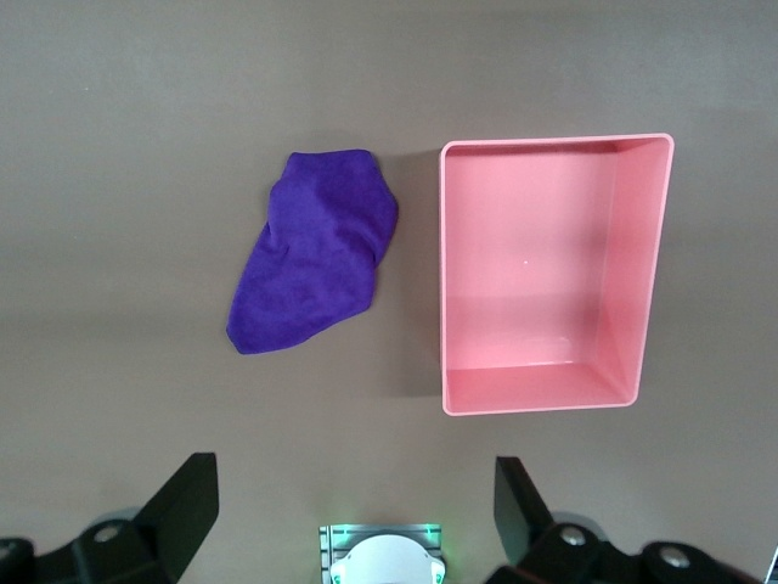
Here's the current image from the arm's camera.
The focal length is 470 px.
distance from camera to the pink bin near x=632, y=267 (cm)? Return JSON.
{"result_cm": 56.0}

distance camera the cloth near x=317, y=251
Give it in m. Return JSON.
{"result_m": 0.598}

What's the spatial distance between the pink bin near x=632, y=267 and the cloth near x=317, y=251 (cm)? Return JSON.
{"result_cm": 38.4}

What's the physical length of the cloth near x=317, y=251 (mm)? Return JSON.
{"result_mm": 281}

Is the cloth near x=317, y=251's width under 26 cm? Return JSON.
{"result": true}

